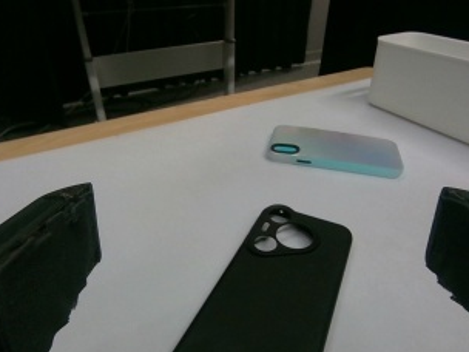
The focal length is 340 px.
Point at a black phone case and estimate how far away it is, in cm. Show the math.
Position in the image: (259, 326)
Endpoints: (217, 285), (331, 316)
Size in pixels = √((331 - 217)² + (316 - 285)²) = 118 px
Physical size ≈ 7.6 cm
Depth = focal length · physical size / size in pixels = 340 · 7.6 / 118 = 21.9 cm
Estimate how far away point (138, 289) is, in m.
0.234
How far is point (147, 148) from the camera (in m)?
0.396
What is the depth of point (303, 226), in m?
0.275
